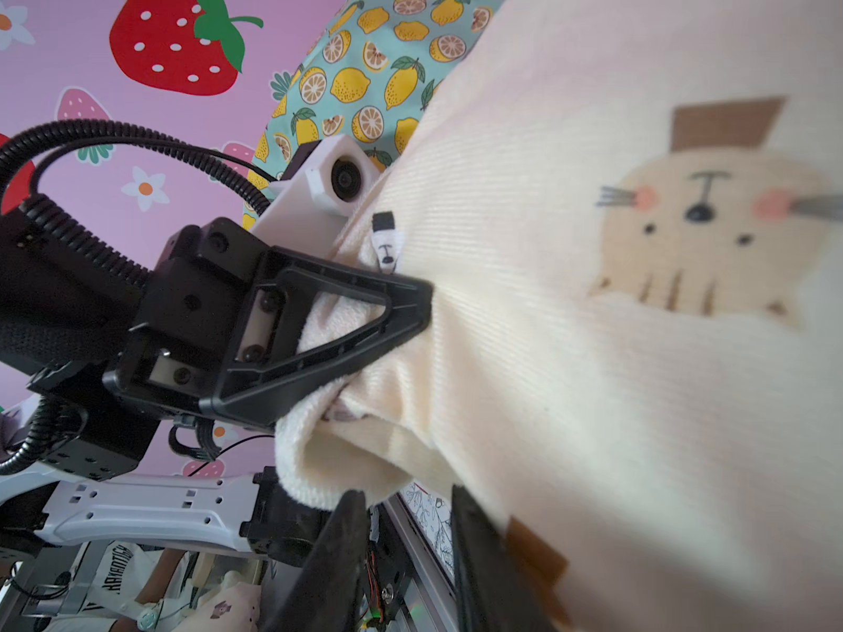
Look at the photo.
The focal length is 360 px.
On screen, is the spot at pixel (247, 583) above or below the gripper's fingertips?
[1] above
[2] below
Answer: 2
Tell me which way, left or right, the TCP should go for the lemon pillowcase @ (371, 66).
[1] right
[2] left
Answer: 2
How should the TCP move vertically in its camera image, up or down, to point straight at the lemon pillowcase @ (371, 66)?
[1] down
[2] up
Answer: 2
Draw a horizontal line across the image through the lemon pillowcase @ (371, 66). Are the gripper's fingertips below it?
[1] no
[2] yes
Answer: 2
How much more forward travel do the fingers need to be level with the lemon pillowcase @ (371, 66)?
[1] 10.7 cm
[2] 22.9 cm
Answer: 2
